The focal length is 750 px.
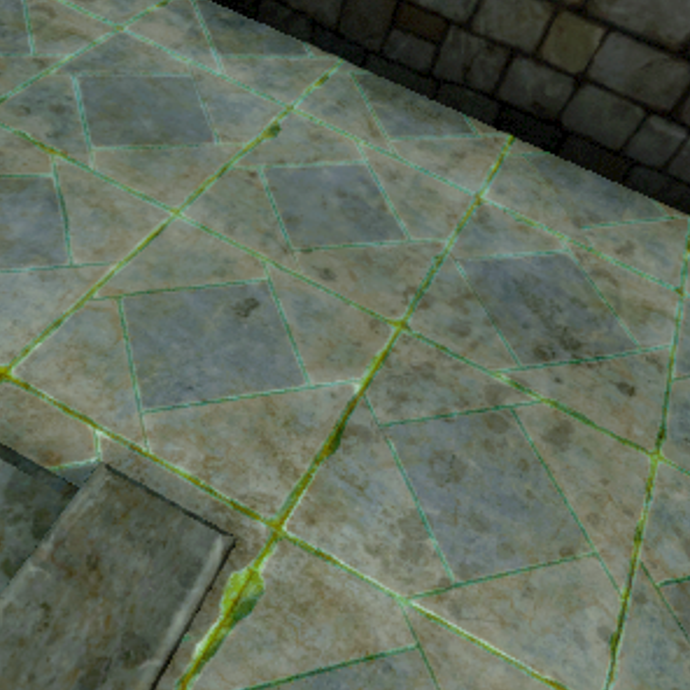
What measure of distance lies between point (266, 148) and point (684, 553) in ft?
9.24

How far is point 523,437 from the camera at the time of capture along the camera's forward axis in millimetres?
3378

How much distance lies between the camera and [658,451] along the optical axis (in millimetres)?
3544

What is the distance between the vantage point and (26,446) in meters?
2.71

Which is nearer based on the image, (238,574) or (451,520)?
(238,574)

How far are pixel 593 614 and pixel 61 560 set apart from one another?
1958mm

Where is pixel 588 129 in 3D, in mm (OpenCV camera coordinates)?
(1459, -1321, 4624)

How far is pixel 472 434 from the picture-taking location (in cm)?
331

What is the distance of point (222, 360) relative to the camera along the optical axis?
125 inches

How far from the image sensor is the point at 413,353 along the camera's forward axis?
350 cm

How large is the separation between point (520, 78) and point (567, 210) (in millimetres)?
862

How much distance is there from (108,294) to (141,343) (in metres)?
0.30

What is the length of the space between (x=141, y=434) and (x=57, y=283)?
843 millimetres

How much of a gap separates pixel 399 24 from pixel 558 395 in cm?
251

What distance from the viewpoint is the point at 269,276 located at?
3.54m

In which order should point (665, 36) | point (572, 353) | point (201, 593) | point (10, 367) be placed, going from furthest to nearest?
point (665, 36) → point (572, 353) → point (10, 367) → point (201, 593)

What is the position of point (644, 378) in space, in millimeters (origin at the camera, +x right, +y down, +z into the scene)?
(1444, 154, 3806)

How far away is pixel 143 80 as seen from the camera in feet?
13.8

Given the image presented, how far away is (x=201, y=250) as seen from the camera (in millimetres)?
3526

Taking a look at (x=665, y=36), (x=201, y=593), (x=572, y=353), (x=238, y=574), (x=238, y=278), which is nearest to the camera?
(x=201, y=593)

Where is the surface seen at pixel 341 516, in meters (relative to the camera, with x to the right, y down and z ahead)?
(-0.03, 0.65, 2.90)

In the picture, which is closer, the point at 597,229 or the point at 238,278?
the point at 238,278

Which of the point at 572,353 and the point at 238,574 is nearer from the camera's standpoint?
the point at 238,574
